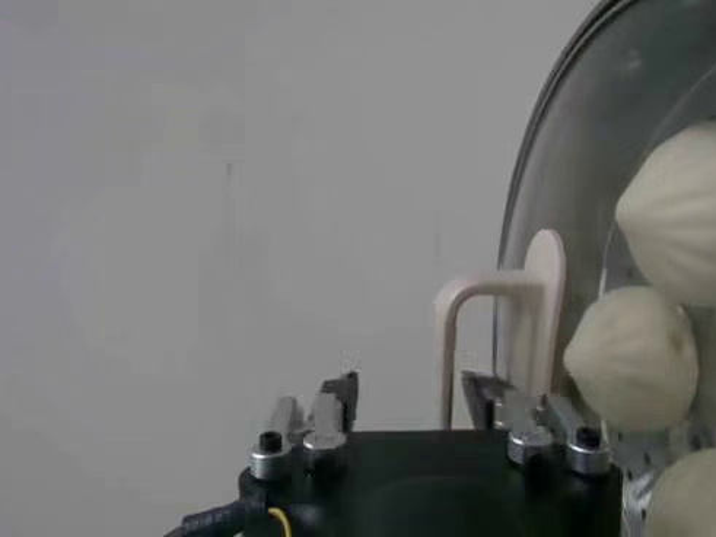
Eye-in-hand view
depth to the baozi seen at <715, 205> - 16.8 centimetres.
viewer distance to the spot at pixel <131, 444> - 52.1 centimetres.
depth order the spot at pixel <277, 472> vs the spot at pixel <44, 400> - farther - The spot at pixel <44, 400>.
